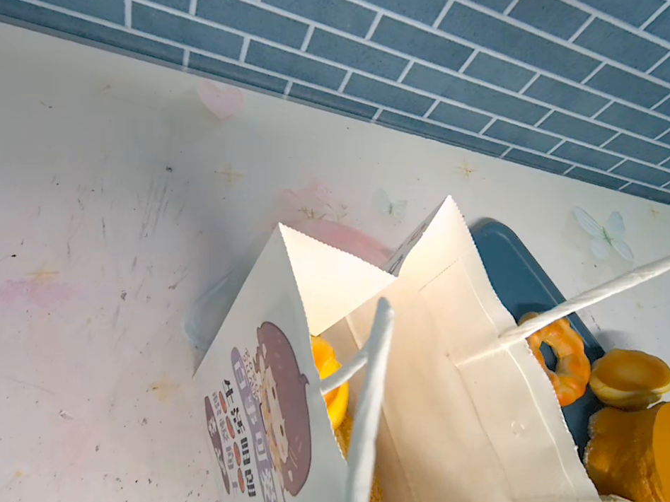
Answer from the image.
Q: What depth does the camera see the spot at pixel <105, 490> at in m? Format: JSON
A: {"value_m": 0.366}
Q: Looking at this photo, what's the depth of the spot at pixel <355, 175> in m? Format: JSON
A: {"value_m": 0.590}
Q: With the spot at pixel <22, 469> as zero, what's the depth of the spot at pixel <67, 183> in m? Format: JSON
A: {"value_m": 0.101}
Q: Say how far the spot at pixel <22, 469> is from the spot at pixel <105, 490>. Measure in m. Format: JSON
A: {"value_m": 0.060}
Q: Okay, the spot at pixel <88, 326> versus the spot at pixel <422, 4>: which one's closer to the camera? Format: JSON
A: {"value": "spot at pixel <88, 326>"}
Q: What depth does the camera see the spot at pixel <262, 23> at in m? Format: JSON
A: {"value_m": 0.532}
